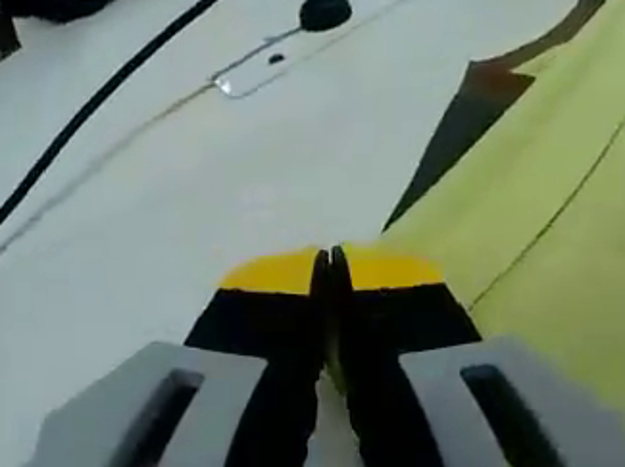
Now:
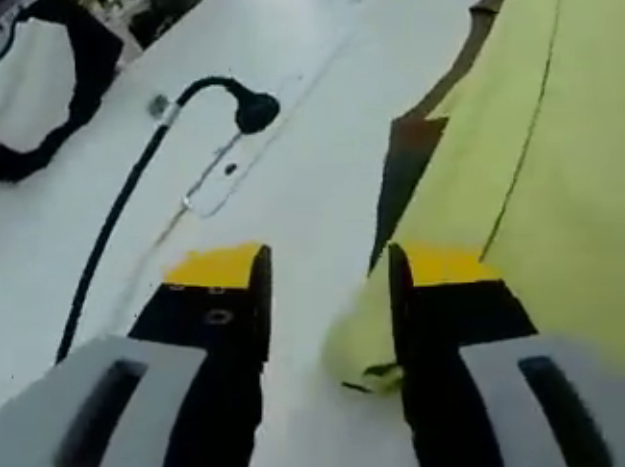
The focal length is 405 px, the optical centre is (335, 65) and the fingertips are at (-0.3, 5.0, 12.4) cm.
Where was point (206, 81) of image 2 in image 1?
out of view
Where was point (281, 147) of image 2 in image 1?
[340, 53]
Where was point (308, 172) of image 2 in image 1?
[361, 85]
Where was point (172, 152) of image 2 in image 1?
[218, 24]
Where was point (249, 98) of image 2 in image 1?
out of view
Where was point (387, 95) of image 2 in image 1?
[469, 37]
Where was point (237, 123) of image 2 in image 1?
[300, 17]
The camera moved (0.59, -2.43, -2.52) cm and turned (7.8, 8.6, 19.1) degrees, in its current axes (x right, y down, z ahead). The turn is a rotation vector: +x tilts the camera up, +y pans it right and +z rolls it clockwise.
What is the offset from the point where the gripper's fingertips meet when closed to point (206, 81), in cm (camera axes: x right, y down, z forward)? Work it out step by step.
Same point in image 1: out of view, so can't triangulate
Depth by eye ≈ 28.0 cm
Right of the camera ≈ -9.3 cm
Down from the camera ≈ 1.1 cm
From the fingertips = (right, down, depth) − fingertips = (-9.3, 1.1, 28.0) − (-0.3, 5.0, 12.4) = (-9.0, -3.9, 15.6) cm
Between the fingers? no
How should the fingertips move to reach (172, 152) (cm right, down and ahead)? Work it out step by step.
Same point in image 1: (218, 24)
Lens distortion: too large to triangulate
Depth by eye ≈ 34.7 cm
Right of the camera ≈ -15.1 cm
Down from the camera ≈ 8.0 cm
From the fingertips = (right, down, depth) − fingertips = (-15.1, 8.0, 34.7) − (-0.3, 5.0, 12.4) = (-14.8, 3.0, 22.3) cm
Between the fingers? no
